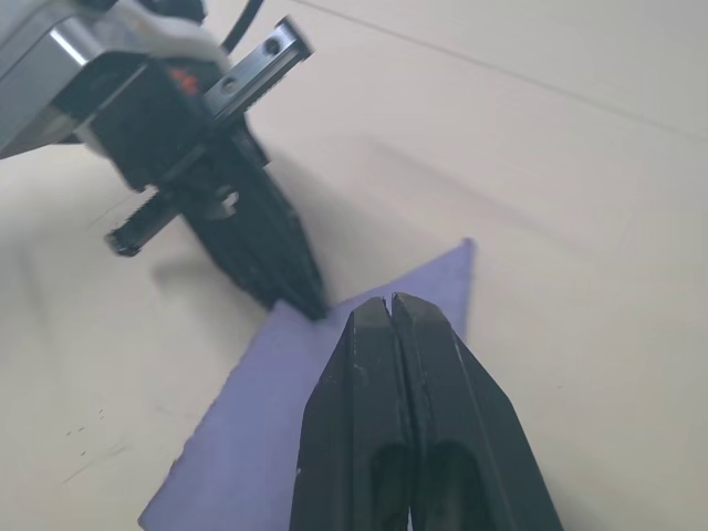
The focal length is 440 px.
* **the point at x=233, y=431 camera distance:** 15cm
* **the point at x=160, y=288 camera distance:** 20cm
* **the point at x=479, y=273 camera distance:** 19cm
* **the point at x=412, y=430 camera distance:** 6cm
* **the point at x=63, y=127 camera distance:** 14cm
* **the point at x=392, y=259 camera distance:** 20cm
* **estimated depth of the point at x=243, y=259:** 16cm
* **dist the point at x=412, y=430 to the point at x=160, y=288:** 17cm
